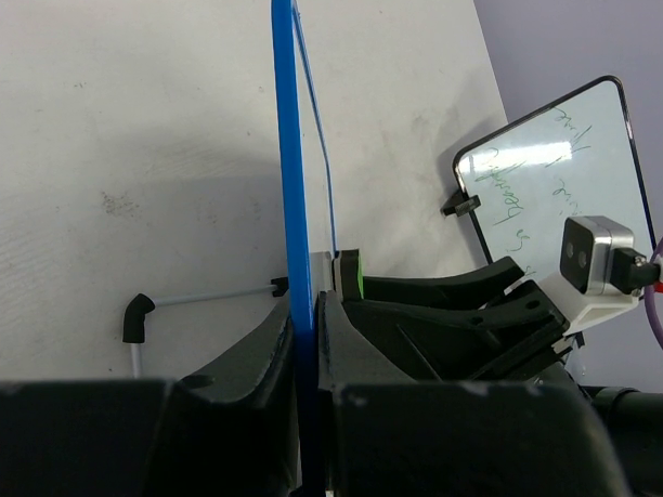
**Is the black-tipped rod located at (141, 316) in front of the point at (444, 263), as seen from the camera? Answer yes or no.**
Yes

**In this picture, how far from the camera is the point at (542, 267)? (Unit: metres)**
0.526 m from the camera.

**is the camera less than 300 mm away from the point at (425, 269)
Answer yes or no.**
No

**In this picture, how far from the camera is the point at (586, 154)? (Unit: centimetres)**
Close to 49.2 cm.

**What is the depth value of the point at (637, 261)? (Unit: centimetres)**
Maybe 23.3 cm.

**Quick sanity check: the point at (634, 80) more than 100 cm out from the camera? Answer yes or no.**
No

